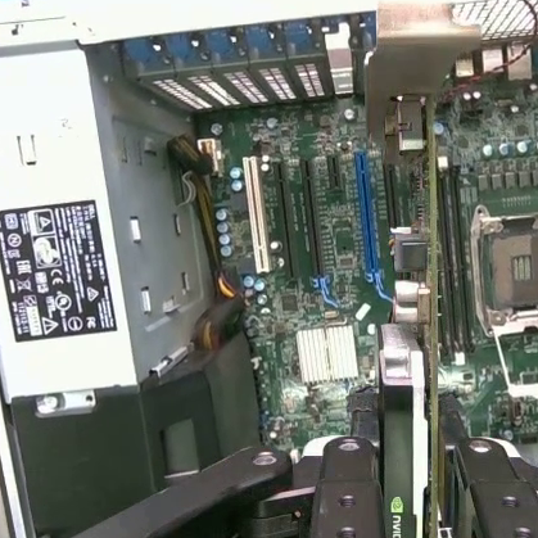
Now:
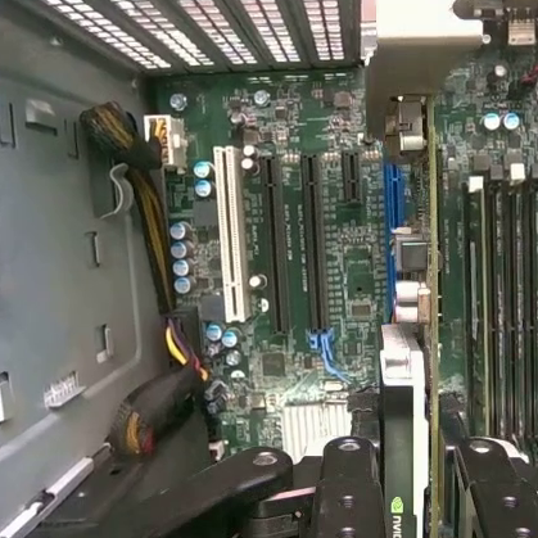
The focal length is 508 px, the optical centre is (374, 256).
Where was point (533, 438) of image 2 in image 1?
[469, 343]
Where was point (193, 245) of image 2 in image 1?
[231, 224]
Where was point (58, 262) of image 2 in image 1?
[162, 230]
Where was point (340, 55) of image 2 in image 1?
[322, 92]
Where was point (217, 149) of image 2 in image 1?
[245, 159]
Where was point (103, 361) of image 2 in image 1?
[185, 294]
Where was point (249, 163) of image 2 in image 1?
[266, 167]
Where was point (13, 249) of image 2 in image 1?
[145, 221]
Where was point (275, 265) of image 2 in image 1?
[287, 234]
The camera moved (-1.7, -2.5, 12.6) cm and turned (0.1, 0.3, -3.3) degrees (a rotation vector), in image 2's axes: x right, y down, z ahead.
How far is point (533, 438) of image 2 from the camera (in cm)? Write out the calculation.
Same point in image 1: (469, 343)
Lens distortion: small
With the camera's turn undone = (469, 343) rotated by (-0.1, -0.3, 3.3) degrees = (461, 349)
Disparity in y = 349 - 438 = -89 px
Pixels from centre = 349 - 256 = 93 px
Depth = (focal length · move down - pixels from centre · move ahead) / disparity = (508 · (-2.5) - 93 · 12.6) / (-89) = (-1270 - 1171.8) / (-89) = -2441.8 / (-89) = 27.4 cm
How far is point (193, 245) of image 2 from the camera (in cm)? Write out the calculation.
Same point in image 1: (231, 224)
Lens distortion: small
With the camera's turn undone = (231, 224) rotated by (-0.1, -0.3, 3.3) degrees = (230, 217)
Disparity in x = 230 - 193 = 37 px
Pixels from centre = 230 - 374 = -144 px
Depth = (focal length · move right - pixels from centre · move ahead) / disparity = (508 · (-1.7) - (-144) · 12.6) / 37 = (-863.6 - (-1814.4)) / 37 = 950.8 / 37 = 25.7 cm
